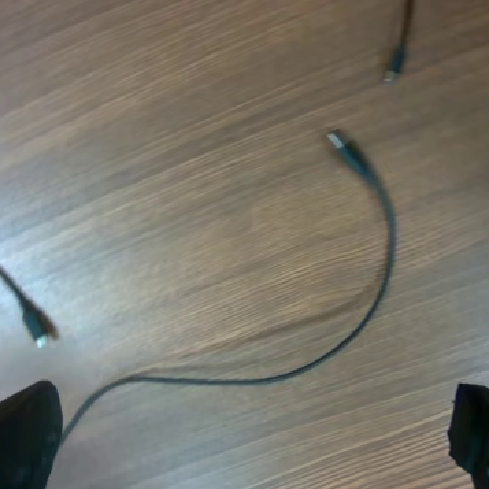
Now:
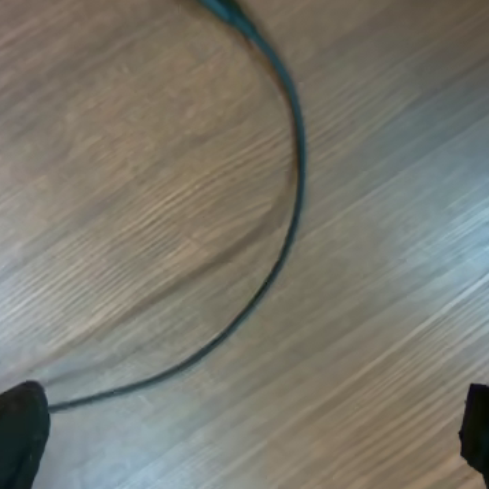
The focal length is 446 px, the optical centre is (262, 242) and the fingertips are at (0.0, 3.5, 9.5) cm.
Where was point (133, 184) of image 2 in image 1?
[278, 256]
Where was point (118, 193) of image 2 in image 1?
[268, 259]
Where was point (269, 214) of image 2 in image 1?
[359, 295]
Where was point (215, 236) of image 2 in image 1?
[321, 301]
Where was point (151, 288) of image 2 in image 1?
[272, 324]
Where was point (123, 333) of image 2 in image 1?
[247, 348]
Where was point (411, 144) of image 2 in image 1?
[472, 270]
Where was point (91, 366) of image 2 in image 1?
[221, 364]
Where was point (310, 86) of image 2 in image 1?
[405, 219]
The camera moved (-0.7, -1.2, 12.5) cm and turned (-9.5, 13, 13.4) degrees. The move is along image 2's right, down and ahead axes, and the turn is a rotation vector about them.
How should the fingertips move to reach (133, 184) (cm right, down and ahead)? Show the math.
Same point in image 1: (278, 256)
Lens distortion: small
Without the rotation = (278, 256) rotated by (9.5, -13, -13.4) degrees = (170, 190)
Shift in x = 170 - 133 = 37 px
Pixels from centre = 170 - 262 = -92 px
Depth = (focal length * move right - pixels from centre * move ahead) / shift = (446 * (-0.7) - (-92) * 12.5) / 37 = (-312.2 - (-1150)) / 37 = 837.8 / 37 = 22.6 cm
Right of the camera = (x - centre x) * depth / focal length = (133 - 262) * 22.6 / 446 = -6.5 cm
Down from the camera = (y - centre y) * depth / focal length = (184 - 242) * 22.6 / 446 = -2.9 cm
Offset = (right, down, depth) - fingertips = (-6.5, -2.9, 22.6) - (0.0, 3.5, 9.5) = (-6.5, -6.4, 13.1) cm
Is that point where the fingertips would close? no
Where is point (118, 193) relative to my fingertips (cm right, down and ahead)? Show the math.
Same point in image 1: (268, 259)
Lens distortion: small
Without the rotation = (268, 259) rotated by (9.5, -13, -13.4) degrees = (161, 195)
Shift in x = 161 - 118 = 43 px
Pixels from centre = 161 - 262 = -101 px
Depth = (focal length * move right - pixels from centre * move ahead) / shift = (446 * (-0.7) - (-101) * 12.5) / 43 = (-312.2 - (-1262.5)) / 43 = 950.3 / 43 = 22.1 cm
Right of the camera = (x - centre x) * depth / focal length = (118 - 262) * 22.1 / 446 = -7.1 cm
Down from the camera = (y - centre y) * depth / focal length = (193 - 242) * 22.1 / 446 = -2.4 cm
Offset = (right, down, depth) - fingertips = (-7.1, -2.4, 22.1) - (0.0, 3.5, 9.5) = (-7.1, -5.9, 12.6) cm
Is that point where the fingertips would close? no
